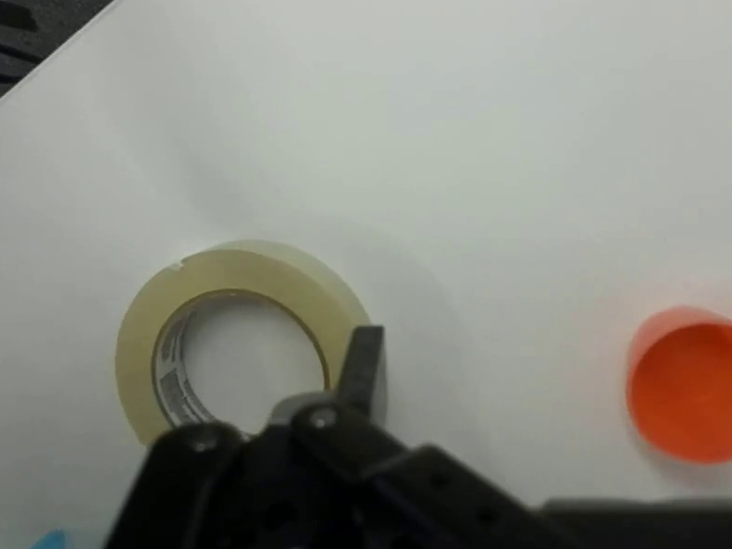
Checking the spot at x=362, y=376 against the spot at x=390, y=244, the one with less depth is the spot at x=362, y=376.
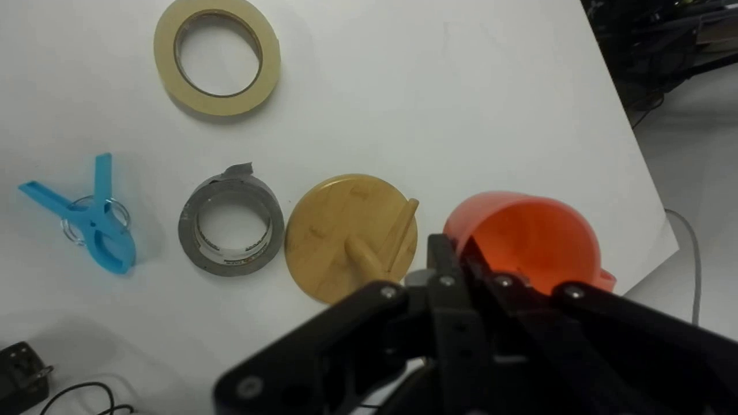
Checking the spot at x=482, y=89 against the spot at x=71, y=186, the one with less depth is the spot at x=71, y=186.
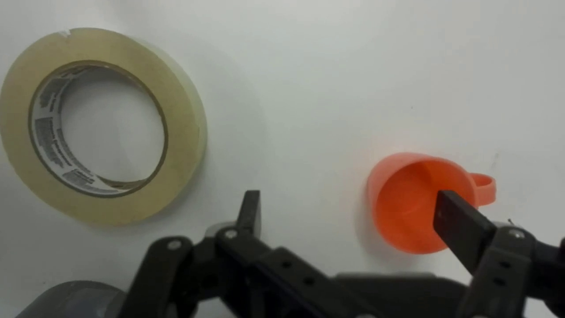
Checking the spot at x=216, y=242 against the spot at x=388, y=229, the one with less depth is the spot at x=216, y=242.
